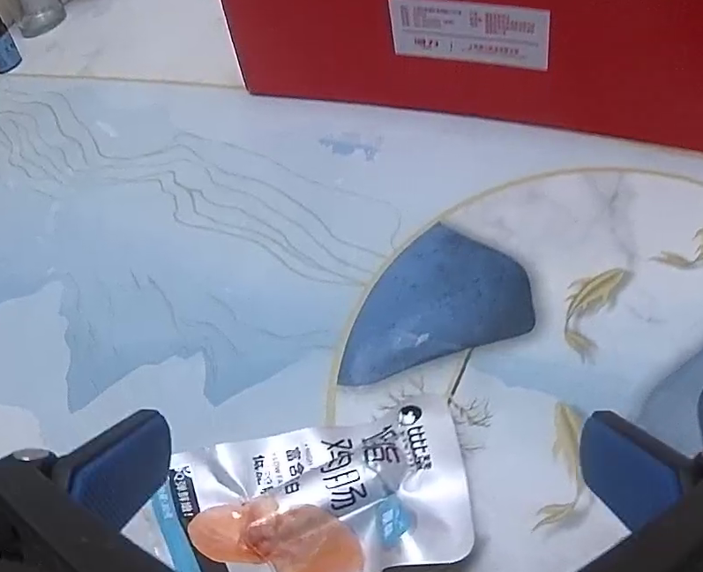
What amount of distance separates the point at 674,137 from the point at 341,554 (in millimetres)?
258

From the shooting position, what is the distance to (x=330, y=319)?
0.910 ft

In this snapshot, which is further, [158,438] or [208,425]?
[208,425]

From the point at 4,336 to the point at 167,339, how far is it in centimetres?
9.5

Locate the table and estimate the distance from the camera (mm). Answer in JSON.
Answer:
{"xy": [129, 236], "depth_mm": 330}

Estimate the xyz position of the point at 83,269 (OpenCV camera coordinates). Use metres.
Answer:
(-0.138, -0.008, 0.320)

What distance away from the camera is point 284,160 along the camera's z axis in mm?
349

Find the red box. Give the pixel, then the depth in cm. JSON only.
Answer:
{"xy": [486, 33], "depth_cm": 30.0}

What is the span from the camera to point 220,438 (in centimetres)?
24.9

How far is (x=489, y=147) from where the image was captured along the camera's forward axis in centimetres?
33.2

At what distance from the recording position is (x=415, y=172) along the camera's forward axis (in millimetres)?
327

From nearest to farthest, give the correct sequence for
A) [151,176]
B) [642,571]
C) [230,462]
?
[642,571] → [230,462] → [151,176]

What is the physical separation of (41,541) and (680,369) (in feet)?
0.778

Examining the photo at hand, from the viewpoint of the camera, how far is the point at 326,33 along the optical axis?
1.096ft

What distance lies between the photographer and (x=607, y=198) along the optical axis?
0.298 m

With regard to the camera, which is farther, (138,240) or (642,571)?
(138,240)

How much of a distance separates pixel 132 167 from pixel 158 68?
0.109m

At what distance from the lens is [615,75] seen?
0.291 metres

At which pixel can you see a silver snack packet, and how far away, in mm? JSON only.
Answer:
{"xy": [323, 509], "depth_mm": 209}

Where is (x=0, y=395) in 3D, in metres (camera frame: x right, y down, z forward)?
(-0.166, 0.053, 0.277)
